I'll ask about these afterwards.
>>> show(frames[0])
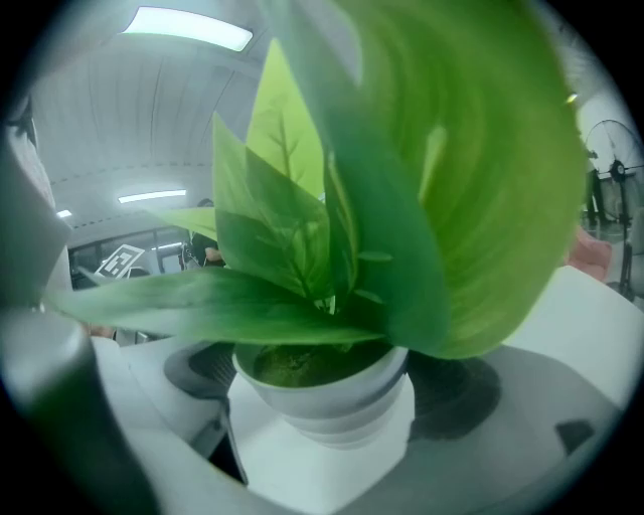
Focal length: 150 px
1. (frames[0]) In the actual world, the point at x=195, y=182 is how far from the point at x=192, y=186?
0.14 m
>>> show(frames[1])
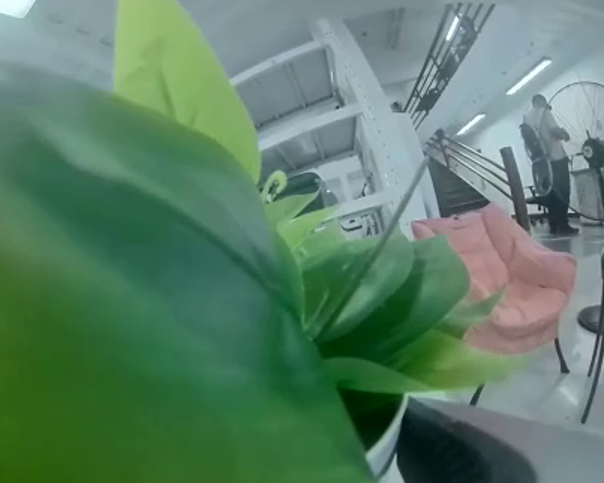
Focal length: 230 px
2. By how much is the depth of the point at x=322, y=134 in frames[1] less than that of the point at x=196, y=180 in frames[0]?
1.09 m
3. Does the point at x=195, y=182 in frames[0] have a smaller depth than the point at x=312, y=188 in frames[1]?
no
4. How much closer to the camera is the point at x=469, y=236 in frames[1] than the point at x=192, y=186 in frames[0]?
1.12 m
